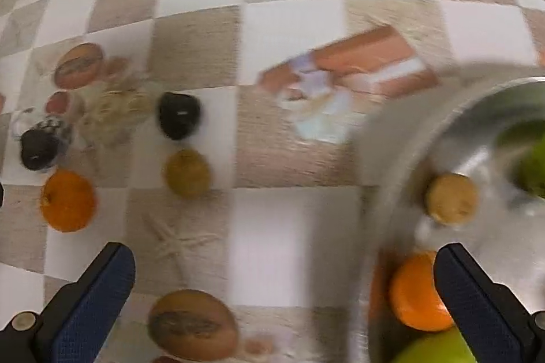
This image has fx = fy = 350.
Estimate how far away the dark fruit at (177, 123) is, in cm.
19.4
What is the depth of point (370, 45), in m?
0.200
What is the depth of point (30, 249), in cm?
19.0
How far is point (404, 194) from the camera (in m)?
0.146
